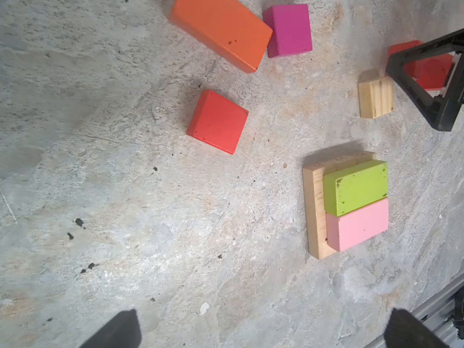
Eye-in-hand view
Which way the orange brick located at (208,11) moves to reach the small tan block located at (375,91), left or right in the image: right.
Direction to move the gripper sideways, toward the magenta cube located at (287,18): right.
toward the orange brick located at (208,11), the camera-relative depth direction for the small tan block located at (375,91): closer
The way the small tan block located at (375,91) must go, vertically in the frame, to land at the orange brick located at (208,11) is up.
